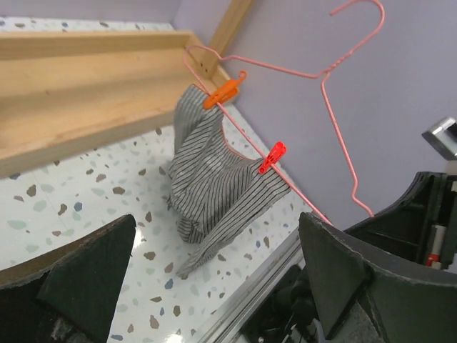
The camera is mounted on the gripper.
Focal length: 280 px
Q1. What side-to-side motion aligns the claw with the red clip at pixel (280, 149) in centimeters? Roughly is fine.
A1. Right by 7 cm

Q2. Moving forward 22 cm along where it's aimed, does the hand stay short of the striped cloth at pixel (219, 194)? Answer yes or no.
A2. No

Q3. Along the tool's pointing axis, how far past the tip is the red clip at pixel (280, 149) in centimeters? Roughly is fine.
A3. ~18 cm

